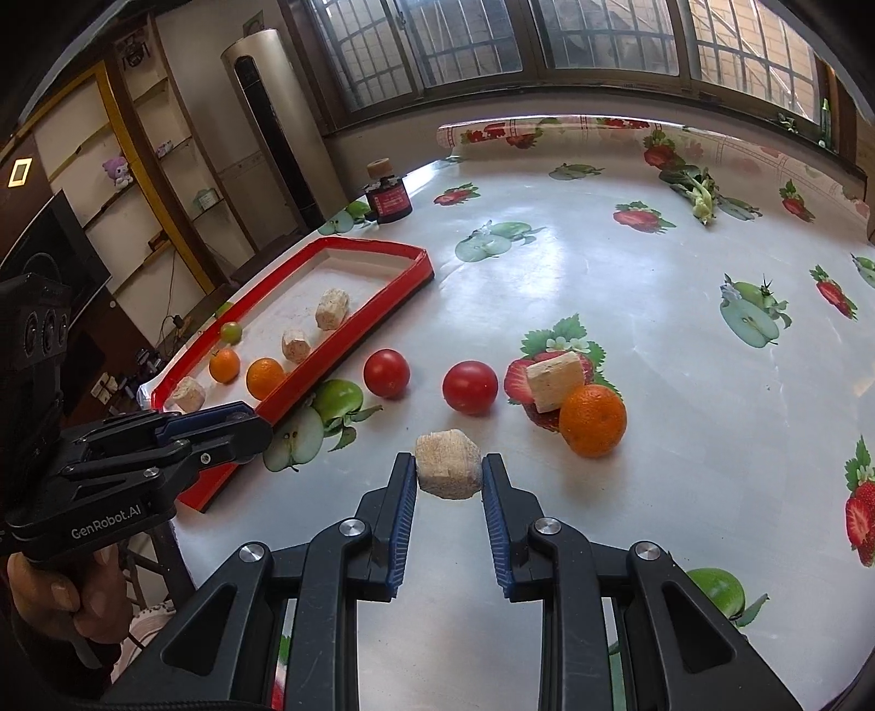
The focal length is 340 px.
Going by the picture, should the orange @ (x=594, y=411) be shifted right or left to make it more off-centre?

right

Is it true that the orange @ (x=594, y=411) is anywhere but the right half of the image?

no

